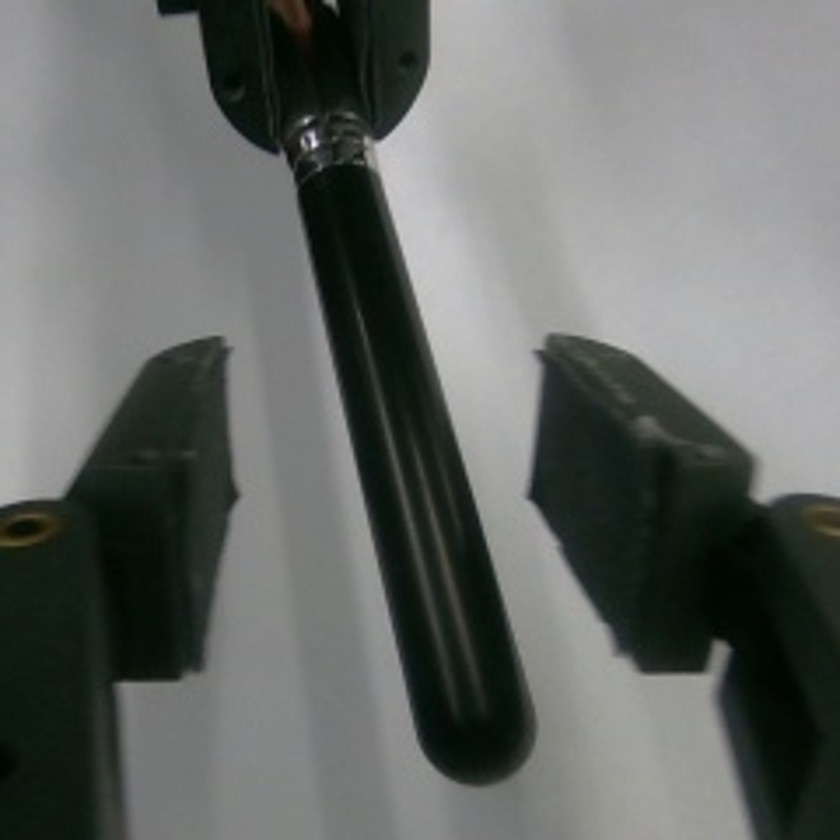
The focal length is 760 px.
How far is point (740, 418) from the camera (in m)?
0.15
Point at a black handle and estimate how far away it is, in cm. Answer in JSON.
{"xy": [460, 656], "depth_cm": 7.7}
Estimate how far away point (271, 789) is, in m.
0.14
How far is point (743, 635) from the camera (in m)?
0.07
